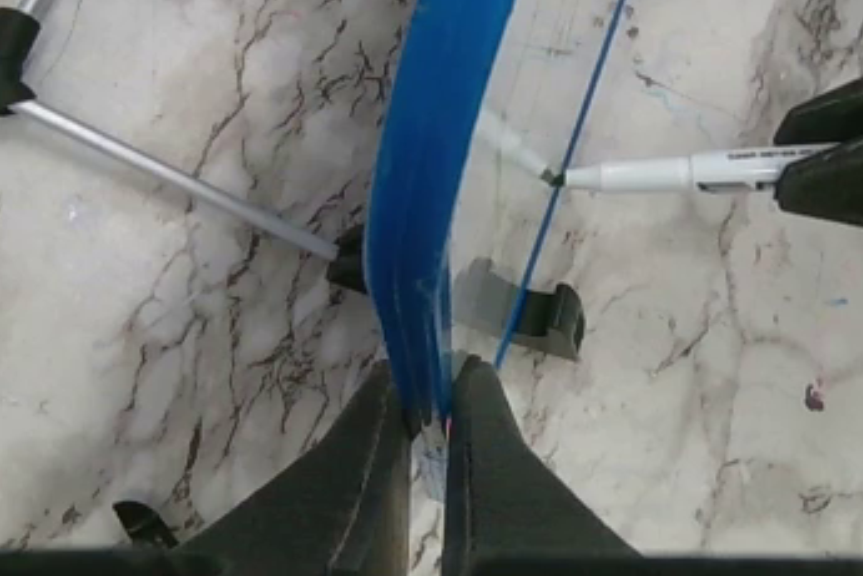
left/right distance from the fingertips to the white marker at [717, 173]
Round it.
6 centimeters to the right

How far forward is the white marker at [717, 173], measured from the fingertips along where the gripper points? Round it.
roughly 8 centimeters

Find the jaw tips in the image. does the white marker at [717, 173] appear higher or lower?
higher

